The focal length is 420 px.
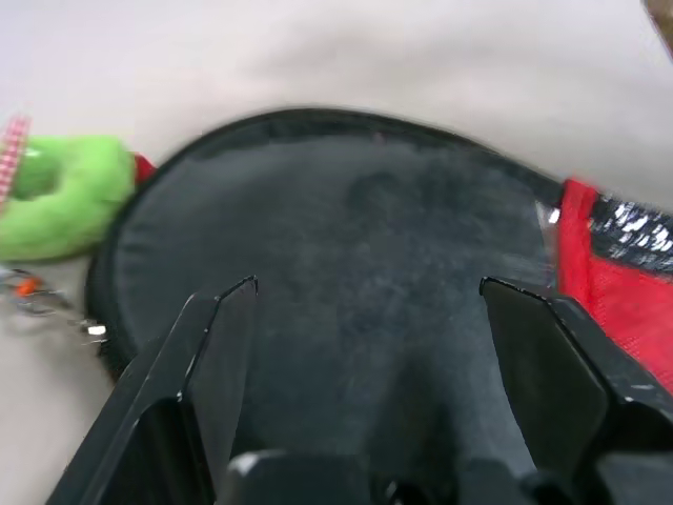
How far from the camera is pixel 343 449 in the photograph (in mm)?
108

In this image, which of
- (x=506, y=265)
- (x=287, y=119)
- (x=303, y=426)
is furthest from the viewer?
(x=287, y=119)

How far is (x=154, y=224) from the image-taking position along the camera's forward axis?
0.151m

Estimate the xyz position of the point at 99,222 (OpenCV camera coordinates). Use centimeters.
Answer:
(-9.1, -1.3, 15.7)

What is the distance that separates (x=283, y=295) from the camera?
13.8 centimetres

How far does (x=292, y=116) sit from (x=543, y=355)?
6.38 inches

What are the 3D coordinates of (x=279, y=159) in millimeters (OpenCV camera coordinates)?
(-25, -43, 182)

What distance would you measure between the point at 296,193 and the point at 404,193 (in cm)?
4.5

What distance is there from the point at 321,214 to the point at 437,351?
0.228ft

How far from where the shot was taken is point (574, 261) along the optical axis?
162 millimetres

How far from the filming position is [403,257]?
153 mm

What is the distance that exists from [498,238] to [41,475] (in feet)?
0.545

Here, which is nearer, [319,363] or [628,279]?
[319,363]

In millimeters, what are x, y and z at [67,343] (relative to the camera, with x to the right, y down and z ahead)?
(-89, 29, 135)

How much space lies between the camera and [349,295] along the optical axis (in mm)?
141

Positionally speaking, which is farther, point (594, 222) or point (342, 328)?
point (594, 222)

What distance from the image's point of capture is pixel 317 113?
20.3 centimetres

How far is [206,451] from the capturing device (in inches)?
2.55

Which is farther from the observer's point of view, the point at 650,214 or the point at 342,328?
the point at 650,214

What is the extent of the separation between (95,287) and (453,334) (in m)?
0.121

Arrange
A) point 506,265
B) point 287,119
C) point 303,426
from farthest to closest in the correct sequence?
point 287,119 → point 506,265 → point 303,426

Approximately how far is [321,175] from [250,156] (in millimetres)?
33

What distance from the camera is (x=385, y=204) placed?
169 mm
